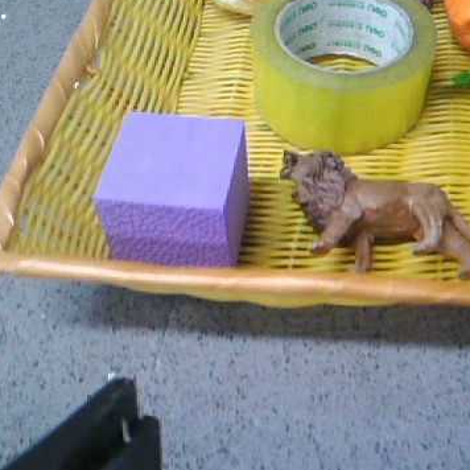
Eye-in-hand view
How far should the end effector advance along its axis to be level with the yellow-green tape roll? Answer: 267mm
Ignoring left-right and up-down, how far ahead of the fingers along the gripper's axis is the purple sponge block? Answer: 182mm
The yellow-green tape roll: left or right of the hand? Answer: Right
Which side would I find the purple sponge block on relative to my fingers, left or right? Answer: Left
